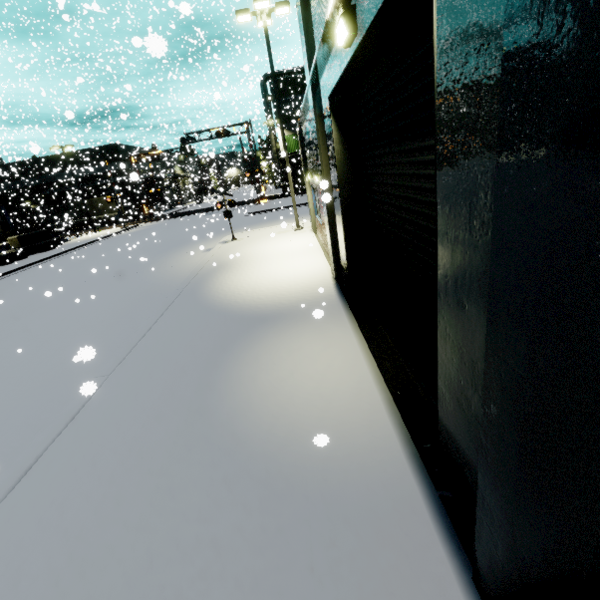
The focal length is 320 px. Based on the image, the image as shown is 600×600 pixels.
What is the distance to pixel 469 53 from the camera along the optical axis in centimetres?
175

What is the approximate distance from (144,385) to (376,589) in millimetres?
4730

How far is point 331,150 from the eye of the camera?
7.18 metres

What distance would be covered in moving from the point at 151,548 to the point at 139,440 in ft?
5.47

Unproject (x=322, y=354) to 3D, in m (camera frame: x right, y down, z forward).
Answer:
(0.39, 0.97, 5.73)

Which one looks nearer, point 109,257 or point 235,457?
point 235,457

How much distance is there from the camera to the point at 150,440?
14.5 ft

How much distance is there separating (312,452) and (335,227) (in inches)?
237

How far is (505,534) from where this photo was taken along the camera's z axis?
6.11 ft

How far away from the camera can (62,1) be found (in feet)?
17.8

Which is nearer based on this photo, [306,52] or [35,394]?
[35,394]

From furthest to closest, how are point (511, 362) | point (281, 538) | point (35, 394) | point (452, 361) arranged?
point (35, 394)
point (281, 538)
point (452, 361)
point (511, 362)

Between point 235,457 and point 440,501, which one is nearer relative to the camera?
point 440,501

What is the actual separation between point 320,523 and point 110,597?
1900 mm

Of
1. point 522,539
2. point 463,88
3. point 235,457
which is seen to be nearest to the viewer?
point 522,539

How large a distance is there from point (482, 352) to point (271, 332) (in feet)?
16.5

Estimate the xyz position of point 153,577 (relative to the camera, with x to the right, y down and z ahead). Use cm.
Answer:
(-130, 246, 284)

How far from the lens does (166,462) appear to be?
13.1 feet

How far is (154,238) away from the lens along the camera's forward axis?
26591mm

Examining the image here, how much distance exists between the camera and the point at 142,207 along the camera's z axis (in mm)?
50749

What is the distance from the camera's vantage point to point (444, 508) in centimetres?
301

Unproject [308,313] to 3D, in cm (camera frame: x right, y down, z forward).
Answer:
(19, 31, 742)

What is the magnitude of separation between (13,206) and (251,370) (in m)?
55.8
